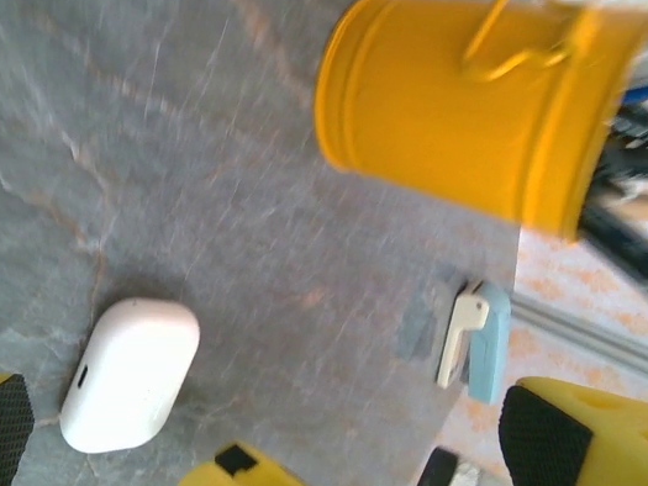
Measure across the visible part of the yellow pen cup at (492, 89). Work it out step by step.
Real span ≈ 11.5 cm
Endpoints: (330, 39), (609, 126)
Apparent span = sqrt((609 - 330)^2 + (126 - 39)^2) = 292 px
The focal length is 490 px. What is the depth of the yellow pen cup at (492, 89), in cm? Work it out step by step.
Depth = focal length * real span / apparent span = 490 * 11.5 / 292 = 19.3 cm
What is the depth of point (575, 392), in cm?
7.8
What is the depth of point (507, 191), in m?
0.181
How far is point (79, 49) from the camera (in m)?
0.139
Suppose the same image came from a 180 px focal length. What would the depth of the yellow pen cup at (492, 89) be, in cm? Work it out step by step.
Depth = focal length * real span / apparent span = 180 * 11.5 / 292 = 7.1 cm
